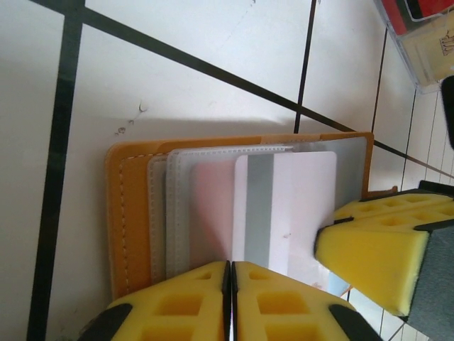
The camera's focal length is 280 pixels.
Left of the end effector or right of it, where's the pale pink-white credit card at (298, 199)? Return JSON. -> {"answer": "right"}
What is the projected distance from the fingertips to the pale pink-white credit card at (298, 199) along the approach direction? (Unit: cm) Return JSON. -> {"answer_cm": 2.7}
